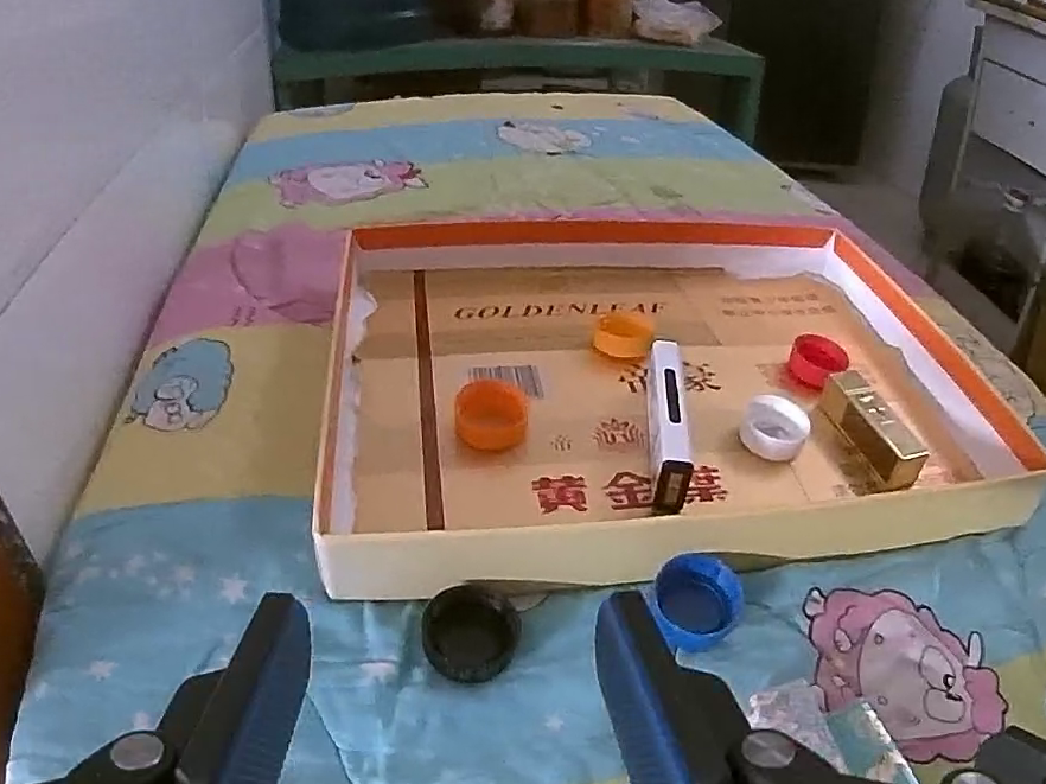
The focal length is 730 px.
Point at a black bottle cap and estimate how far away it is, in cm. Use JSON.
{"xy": [470, 633], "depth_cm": 21.9}
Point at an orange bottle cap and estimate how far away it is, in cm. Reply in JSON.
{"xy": [491, 414], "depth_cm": 30.2}
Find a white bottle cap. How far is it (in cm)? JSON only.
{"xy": [772, 426], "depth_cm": 29.9}
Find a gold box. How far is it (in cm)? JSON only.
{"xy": [873, 426], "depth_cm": 27.8}
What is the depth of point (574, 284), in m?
0.403
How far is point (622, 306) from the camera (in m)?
0.386
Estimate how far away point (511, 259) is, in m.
0.407
